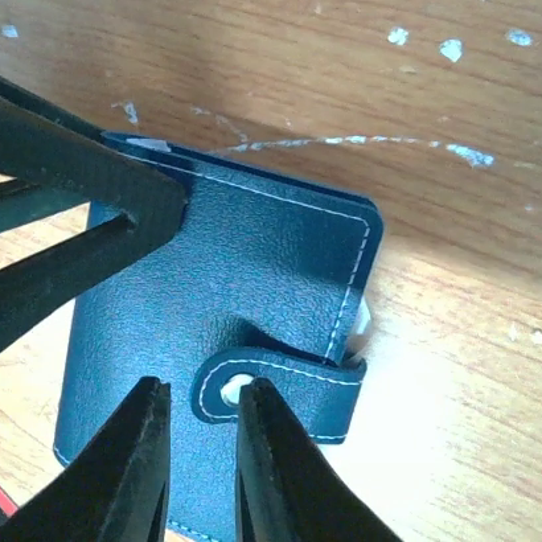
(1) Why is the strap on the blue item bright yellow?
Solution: The strap isn't yellow; it is dark blue like the rest of the item.
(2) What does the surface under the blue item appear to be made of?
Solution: Wood or wood-look laminate
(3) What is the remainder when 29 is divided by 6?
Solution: The remainder is 5, because 6 times 4 is 24 and 29 minus 24 is 5.
(4) How far sideways must you move the gripper to be aligned with the card holder at pixel (242, 265) (cm)?
Solution: 0.8 centimetres right
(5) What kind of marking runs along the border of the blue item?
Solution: A line of pale stitching
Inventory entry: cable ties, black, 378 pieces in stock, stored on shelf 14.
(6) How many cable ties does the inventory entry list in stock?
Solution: 378 pieces
